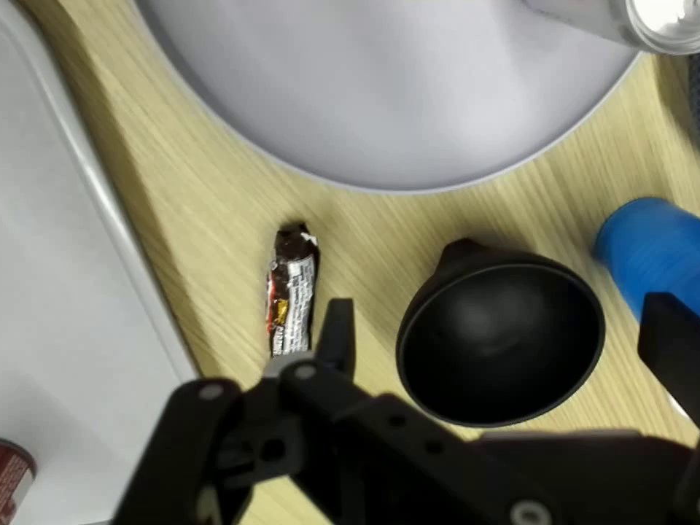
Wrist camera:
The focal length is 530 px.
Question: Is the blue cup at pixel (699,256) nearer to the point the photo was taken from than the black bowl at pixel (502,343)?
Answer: yep

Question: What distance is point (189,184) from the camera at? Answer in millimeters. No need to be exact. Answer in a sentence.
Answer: It's roughly 310 mm from the lens.

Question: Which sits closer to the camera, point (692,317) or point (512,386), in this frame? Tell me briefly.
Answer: Point (692,317), it seems.

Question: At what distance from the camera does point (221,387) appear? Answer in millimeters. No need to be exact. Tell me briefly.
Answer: Roughly 109 mm.

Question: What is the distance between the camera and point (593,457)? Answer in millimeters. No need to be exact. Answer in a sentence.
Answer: That's 85 mm.

